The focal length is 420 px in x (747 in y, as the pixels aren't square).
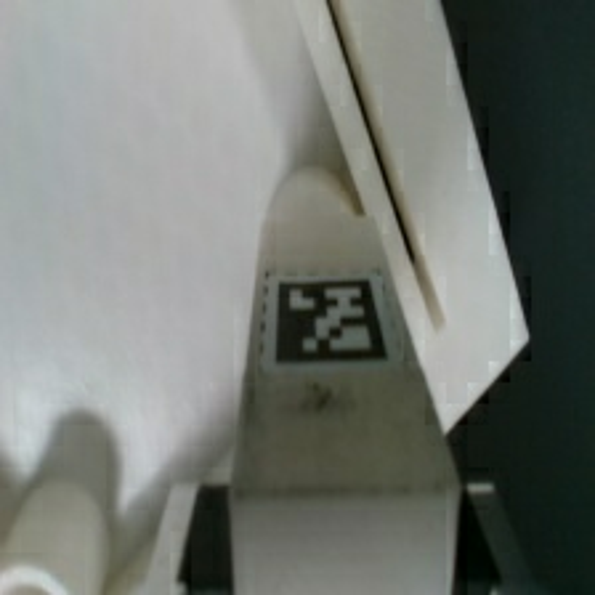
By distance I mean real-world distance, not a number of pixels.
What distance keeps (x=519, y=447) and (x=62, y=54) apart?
0.180m

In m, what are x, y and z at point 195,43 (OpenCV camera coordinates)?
(-0.032, -0.042, 0.126)

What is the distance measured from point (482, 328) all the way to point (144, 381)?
113mm

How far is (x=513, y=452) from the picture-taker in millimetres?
169

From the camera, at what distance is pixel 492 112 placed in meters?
0.138

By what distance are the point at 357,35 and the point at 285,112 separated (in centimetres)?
3.4

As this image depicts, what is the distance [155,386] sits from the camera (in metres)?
0.151

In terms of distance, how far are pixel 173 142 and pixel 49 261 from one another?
0.048 meters

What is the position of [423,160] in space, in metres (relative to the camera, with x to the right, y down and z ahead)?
(0.032, -0.020, 0.112)

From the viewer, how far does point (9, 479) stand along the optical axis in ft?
0.509

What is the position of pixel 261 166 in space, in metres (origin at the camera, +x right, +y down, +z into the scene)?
(-0.013, -0.023, 0.136)

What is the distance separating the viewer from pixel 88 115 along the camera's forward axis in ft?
0.424

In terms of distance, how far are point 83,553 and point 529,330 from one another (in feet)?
0.556

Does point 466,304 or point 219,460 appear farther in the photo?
point 219,460

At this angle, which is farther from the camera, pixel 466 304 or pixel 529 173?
pixel 529 173

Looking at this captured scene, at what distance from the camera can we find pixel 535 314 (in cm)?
15.6

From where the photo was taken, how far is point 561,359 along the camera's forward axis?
0.529ft

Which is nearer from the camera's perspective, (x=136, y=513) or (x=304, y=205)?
(x=304, y=205)

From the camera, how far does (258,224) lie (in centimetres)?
14.0

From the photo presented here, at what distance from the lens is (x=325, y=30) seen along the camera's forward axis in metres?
0.105

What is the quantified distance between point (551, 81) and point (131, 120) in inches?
5.28
